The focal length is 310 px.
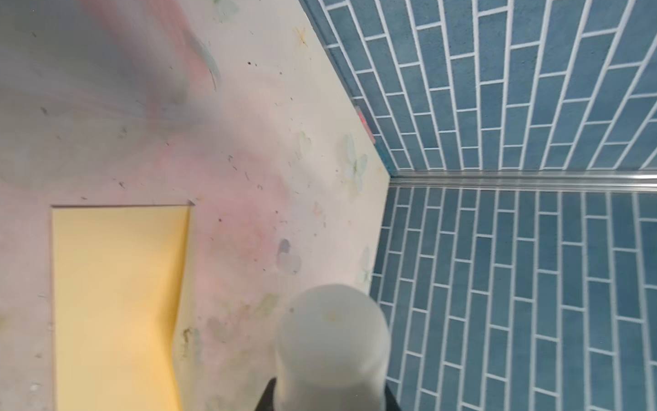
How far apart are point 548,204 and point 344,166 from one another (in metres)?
0.482

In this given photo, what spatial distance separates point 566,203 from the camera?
2.228 feet

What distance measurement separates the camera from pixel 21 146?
18.7 cm

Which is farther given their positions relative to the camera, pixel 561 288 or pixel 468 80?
pixel 561 288

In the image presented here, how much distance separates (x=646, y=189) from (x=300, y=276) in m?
0.707

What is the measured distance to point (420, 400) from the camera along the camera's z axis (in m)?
0.658

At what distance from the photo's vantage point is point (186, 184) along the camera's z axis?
0.942 ft

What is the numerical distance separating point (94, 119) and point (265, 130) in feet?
0.607

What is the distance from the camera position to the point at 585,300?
23.75 inches

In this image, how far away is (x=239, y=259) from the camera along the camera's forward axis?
0.351 meters

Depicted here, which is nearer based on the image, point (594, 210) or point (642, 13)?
point (642, 13)

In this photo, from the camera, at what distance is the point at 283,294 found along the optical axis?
0.430 meters

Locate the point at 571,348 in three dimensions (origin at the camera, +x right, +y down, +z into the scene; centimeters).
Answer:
(46.3, 25.4, 58.5)

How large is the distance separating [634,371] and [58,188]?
0.841 meters

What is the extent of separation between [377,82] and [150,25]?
0.416 m

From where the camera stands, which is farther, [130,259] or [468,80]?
[468,80]

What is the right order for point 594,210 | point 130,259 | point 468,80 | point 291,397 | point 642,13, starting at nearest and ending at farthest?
point 291,397 → point 130,259 → point 642,13 → point 468,80 → point 594,210

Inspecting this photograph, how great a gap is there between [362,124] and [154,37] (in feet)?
1.445

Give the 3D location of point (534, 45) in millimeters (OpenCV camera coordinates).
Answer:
(292, -210, 444)

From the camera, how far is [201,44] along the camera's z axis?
0.974ft

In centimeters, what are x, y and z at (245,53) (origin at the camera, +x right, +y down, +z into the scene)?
(-9.5, -15.9, 34.6)

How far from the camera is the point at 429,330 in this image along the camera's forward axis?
2.301ft

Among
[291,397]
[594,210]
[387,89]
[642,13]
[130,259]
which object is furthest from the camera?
[594,210]
